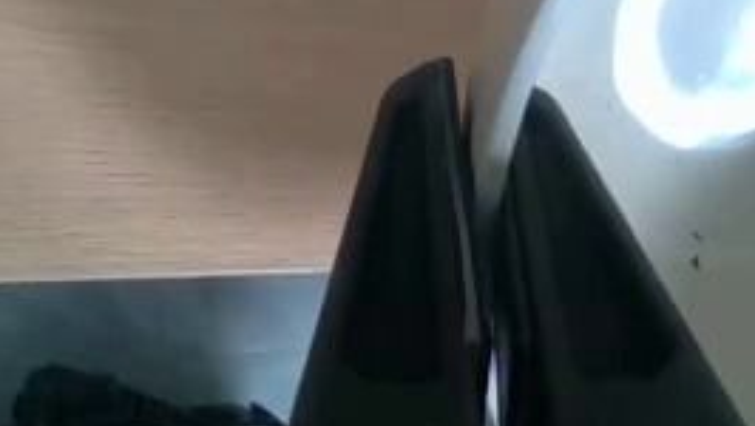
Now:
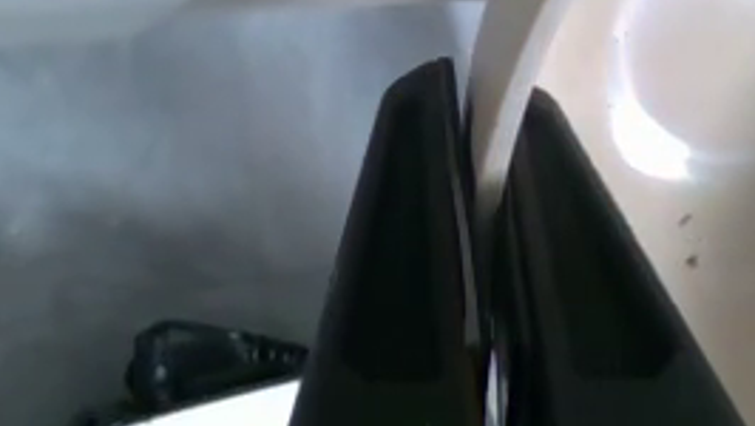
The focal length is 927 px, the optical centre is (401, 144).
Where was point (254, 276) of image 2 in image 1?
[149, 342]
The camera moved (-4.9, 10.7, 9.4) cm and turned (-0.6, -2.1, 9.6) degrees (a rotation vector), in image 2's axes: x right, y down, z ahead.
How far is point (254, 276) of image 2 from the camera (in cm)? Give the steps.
Match in image 1: (149, 342)
Lens distortion: small
Without the rotation = (149, 342) rotated by (0.6, 2.1, -9.6) degrees = (221, 366)
Disparity in y = 366 − 276 = 90 px
Pixels from centre = 366 − 144 = 222 px
Depth = (focal length × move down − pixels from centre × move ahead) ÷ disparity = (927 × 10.7 − 222 × 9.4) ÷ 90 = (9918.9 − 2086.8) ÷ 90 = 7832.1 ÷ 90 = 87.0 cm
